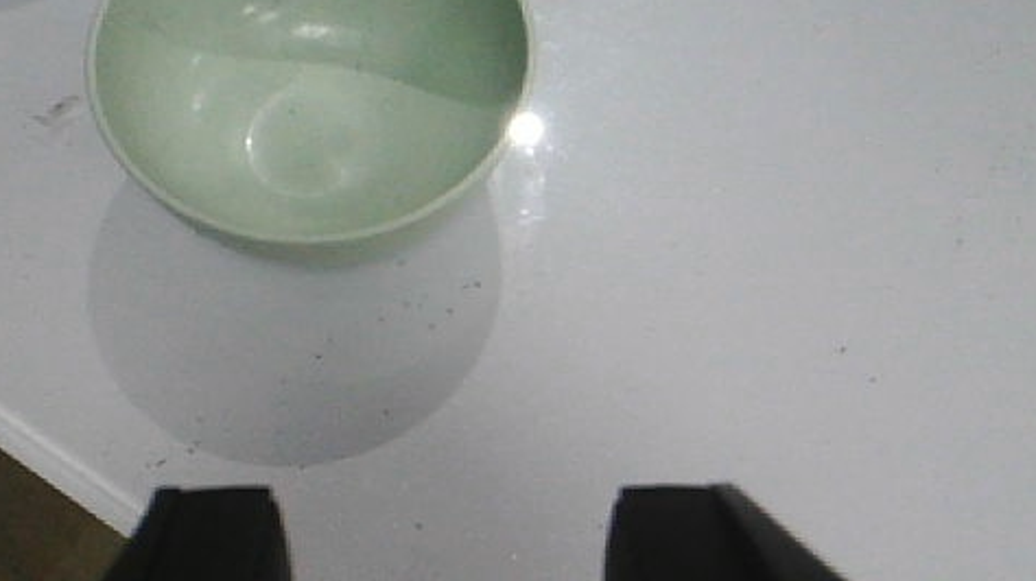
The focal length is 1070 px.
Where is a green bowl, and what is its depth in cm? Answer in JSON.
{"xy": [309, 57], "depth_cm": 38.0}
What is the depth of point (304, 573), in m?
0.32
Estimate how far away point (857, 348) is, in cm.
35.4
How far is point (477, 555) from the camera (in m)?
0.32
